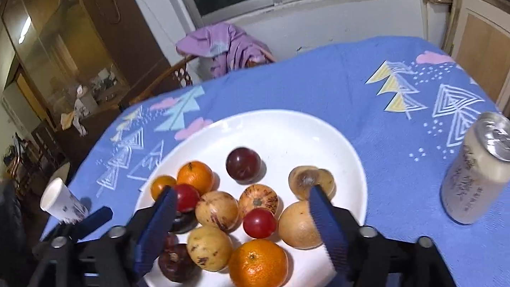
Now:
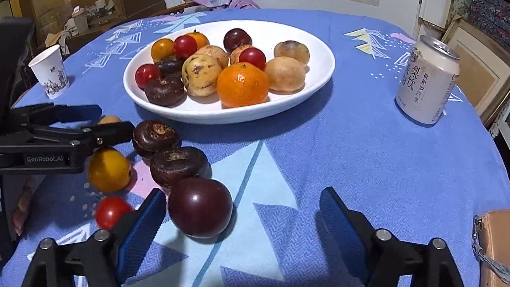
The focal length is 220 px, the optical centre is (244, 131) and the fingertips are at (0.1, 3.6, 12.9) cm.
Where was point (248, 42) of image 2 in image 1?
[255, 168]
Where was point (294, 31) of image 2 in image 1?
[309, 125]
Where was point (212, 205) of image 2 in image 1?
out of view
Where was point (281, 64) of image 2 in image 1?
[299, 220]
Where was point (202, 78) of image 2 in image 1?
[210, 267]
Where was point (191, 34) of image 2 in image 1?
[189, 173]
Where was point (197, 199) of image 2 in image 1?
out of view
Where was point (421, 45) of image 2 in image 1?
[475, 144]
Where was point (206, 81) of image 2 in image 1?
[215, 268]
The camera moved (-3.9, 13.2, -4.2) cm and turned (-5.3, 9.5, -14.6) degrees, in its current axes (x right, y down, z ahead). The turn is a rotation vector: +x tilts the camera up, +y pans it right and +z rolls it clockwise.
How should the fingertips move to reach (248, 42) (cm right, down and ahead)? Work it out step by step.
Match in image 1: (255, 168)
Lens distortion: small
With the camera's turn undone = (255, 168) rotated by (5.3, -9.5, 14.6) degrees = (212, 145)
Disparity in y = 145 - 42 = 103 px
Pixels from centre = 145 - 131 = 14 px
Depth = (focal length * move down - pixels from centre * move ahead) / disparity = (220 * 13.2 - 14 * (-4.2)) / 103 = (2904 - (-58.8)) / 103 = 2962.8 / 103 = 28.8 cm
Right of the camera ~ 0.6 cm
Down from the camera ~ -12.4 cm
From the fingertips = (right, down, depth) - fingertips = (0.6, -12.4, 28.8) - (0.1, 3.6, 12.9) = (0.5, -16.0, 15.9) cm
If I closed now, would that point be between the fingertips? no
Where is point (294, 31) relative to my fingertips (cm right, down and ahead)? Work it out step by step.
Match in image 1: (309, 125)
Lens distortion: too large to triangulate
Depth ~ 30.3 cm
Right of the camera ~ 7.6 cm
Down from the camera ~ -15.1 cm
From the fingertips = (right, down, depth) - fingertips = (7.6, -15.1, 30.3) - (0.1, 3.6, 12.9) = (7.5, -18.7, 17.4) cm
If I closed now, would that point be between the fingertips? no
